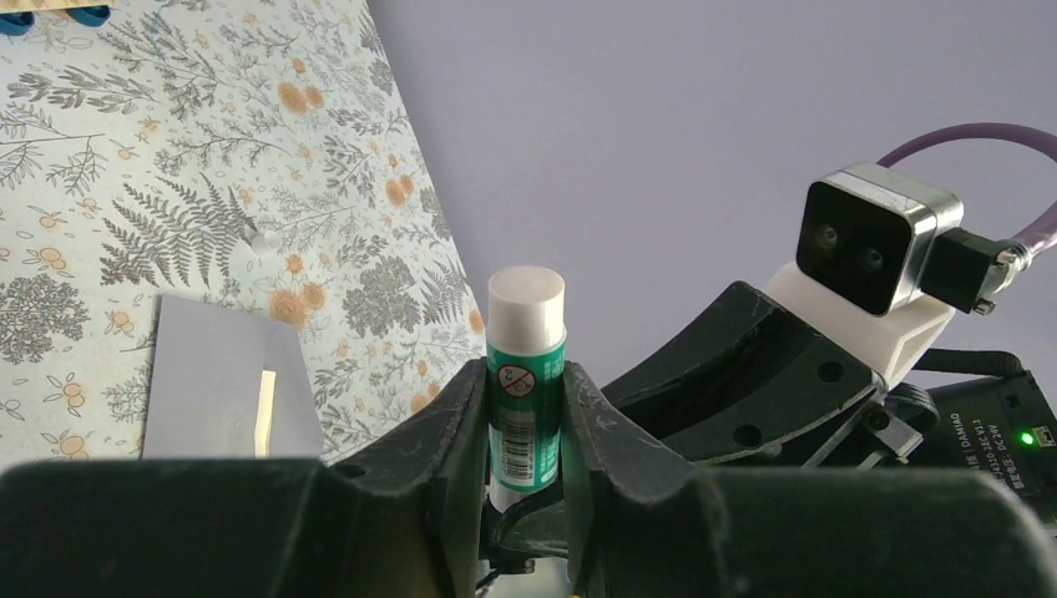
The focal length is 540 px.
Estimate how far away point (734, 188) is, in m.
0.744
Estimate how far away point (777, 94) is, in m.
0.699
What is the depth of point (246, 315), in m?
0.494
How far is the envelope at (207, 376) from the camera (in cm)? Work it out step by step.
Real size ≈ 14.2 cm
Edge pixels: (152, 376), (307, 376)
Size in the image = 307 - 152 = 155 px
Distance = focal length * real size / size in the image = 540 * 14.2 / 155 = 49.5 cm
